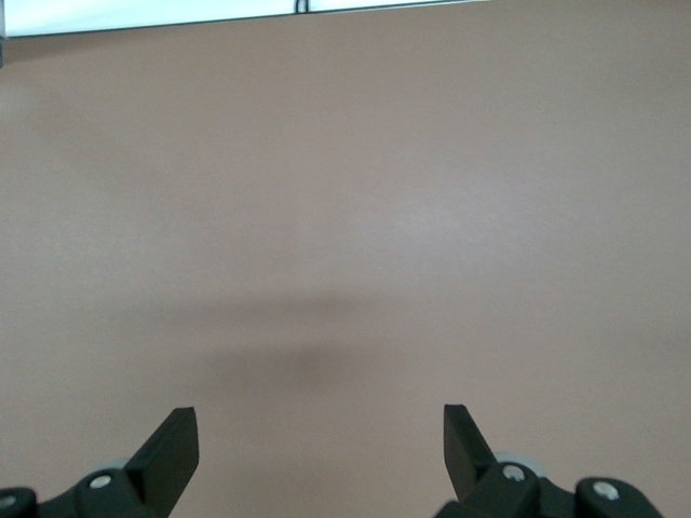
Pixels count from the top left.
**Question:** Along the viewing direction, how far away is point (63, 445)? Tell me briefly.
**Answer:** Around 556 millimetres.

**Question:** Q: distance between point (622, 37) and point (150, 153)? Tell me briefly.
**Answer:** ~598 millimetres

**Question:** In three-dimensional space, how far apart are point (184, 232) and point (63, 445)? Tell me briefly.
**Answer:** About 332 millimetres.

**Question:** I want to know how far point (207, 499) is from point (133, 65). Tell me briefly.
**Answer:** It comes to 577 millimetres.

